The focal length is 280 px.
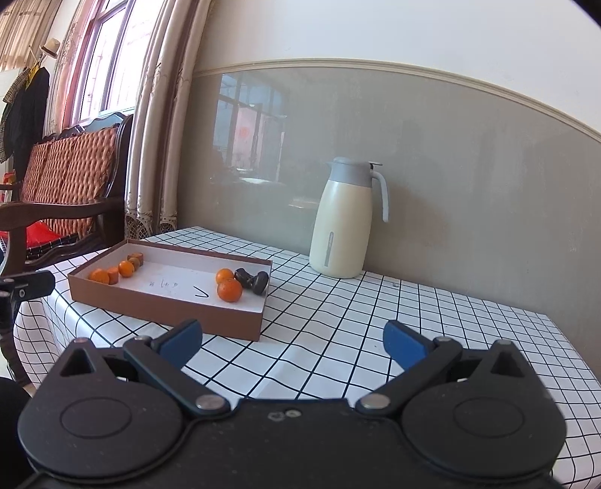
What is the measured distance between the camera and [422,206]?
0.667 metres

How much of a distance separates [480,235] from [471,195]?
0.108 metres

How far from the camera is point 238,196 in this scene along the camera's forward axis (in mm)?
862

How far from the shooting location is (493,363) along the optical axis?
0.211 feet

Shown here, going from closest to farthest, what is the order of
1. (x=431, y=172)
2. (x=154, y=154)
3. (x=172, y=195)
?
(x=431, y=172) < (x=154, y=154) < (x=172, y=195)

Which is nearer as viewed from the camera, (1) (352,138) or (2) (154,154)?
(1) (352,138)

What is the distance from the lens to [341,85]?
671 mm

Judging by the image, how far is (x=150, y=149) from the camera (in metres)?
0.789

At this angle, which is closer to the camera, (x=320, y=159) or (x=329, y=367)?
(x=329, y=367)

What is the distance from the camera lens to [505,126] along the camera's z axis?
52.4 cm

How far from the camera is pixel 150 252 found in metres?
0.557

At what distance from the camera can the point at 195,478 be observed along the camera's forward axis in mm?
34

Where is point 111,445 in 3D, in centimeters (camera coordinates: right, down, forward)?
(-3.5, 3.6, 3.5)

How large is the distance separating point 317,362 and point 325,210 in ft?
1.239

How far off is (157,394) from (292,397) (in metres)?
0.267

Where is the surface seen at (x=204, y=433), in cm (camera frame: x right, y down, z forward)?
(-1.8, 3.6, 4.6)

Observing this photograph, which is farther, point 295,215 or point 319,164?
point 295,215

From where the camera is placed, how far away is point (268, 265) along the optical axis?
22.41 inches

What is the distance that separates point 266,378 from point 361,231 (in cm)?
42.0

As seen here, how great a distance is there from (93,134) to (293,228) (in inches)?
40.73

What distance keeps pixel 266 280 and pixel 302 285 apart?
114 millimetres

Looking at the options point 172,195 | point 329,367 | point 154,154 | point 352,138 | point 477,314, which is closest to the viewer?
point 329,367

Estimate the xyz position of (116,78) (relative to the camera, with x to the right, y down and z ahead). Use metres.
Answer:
(-1.092, -1.082, 1.190)
